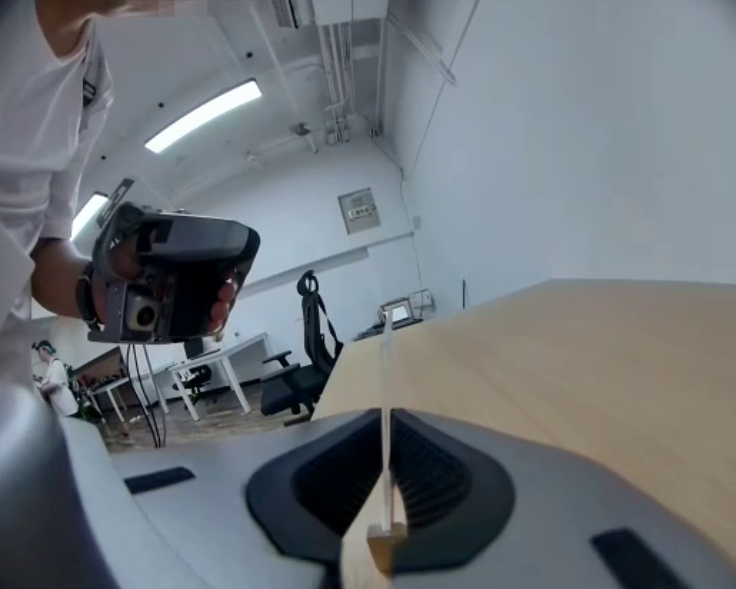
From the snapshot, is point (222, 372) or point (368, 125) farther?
point (222, 372)

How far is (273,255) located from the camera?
2.784 meters

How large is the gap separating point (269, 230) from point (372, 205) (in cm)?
141.1

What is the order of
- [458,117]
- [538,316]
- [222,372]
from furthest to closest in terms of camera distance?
[222,372] > [458,117] > [538,316]

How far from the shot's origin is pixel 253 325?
2910mm

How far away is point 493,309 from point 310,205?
8.721 feet

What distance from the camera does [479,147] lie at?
1.007 meters

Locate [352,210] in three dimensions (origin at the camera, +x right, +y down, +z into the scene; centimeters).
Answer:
(-21.0, -107.9, 270.3)

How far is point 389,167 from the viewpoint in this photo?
8.633 ft

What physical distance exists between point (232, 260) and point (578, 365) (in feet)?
1.493

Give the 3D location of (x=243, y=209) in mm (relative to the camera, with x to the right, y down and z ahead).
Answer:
(-1746, -1198, 2737)

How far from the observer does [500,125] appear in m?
0.777

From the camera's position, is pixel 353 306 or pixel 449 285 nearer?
pixel 449 285

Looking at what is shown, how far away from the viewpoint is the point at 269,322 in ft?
9.525

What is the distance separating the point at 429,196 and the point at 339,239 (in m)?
1.252

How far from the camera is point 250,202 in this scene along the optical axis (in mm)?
2726

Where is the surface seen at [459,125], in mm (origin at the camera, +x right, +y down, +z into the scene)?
(548, -1068, 1089)

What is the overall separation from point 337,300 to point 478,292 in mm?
1797

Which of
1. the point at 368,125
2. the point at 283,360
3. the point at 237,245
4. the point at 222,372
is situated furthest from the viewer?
the point at 222,372

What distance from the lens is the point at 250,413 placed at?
6.715 feet

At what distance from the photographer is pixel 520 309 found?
0.574 metres

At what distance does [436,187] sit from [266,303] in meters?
2.544

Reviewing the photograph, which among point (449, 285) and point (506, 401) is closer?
point (506, 401)
